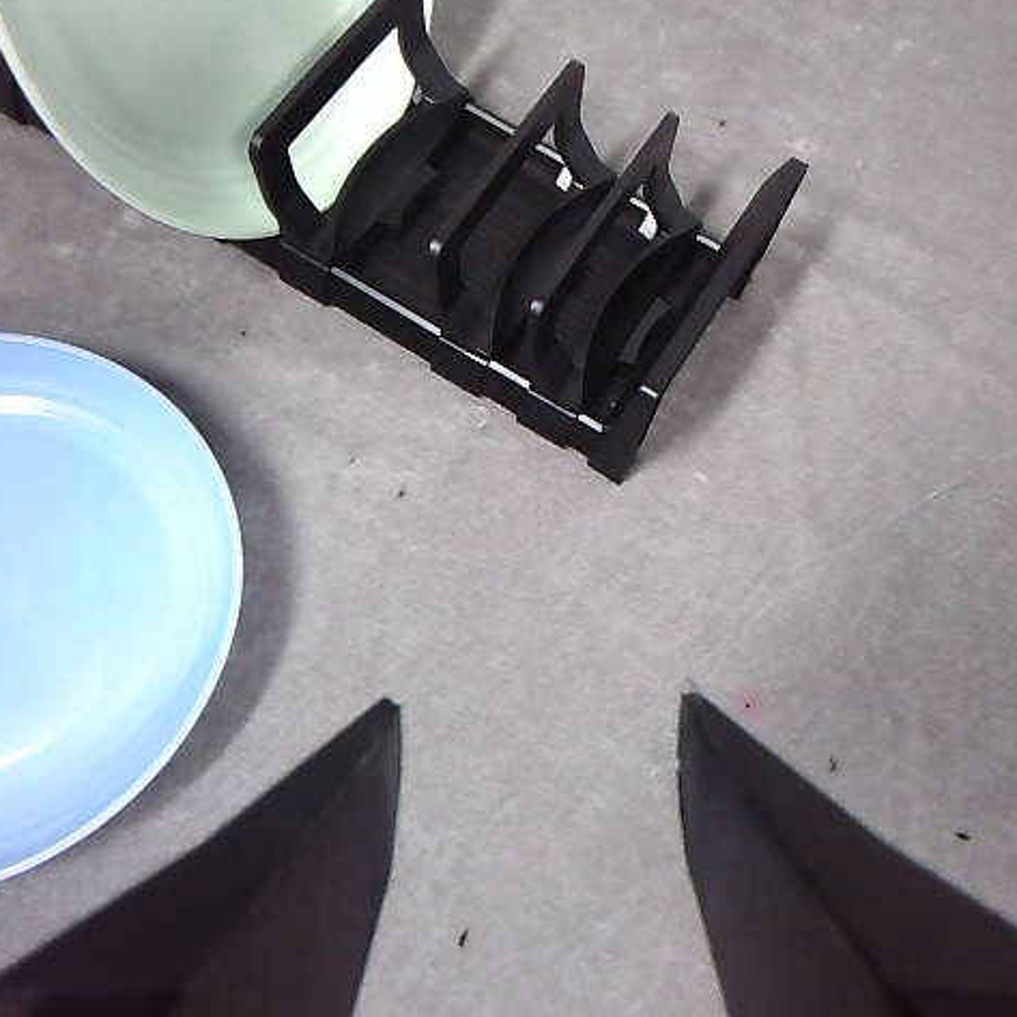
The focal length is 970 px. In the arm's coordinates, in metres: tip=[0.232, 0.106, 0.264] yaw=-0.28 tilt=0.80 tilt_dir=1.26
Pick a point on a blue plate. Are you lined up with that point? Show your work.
Blue plate: at (16, 609)
Where the gripper would land if lowered straight down: (510, 866)
Error right in the picture ~ -0.180 m
Error up in the picture ~ 0.083 m
Picture right, in the arm's axes = (cos(yaw), sin(yaw)) = (cos(-0.28), sin(-0.28)) = (0.961, -0.276)
Picture up, in the arm's axes = (-sin(yaw), cos(yaw)) = (0.276, 0.961)
Move = error right * picture right + error up * picture up = -0.180 * (0.961, -0.276) + 0.083 * (0.276, 0.961) = (-0.150, 0.129) m
Goal = tip + move = (0.232, 0.106) + (-0.150, 0.129) = (0.082, 0.235) m
Length of the move = sqrt((-0.150)**2 + 0.129**2) = 0.198 m
Lined up (within 0.02 m)? 0.198 >= 0.02, so no
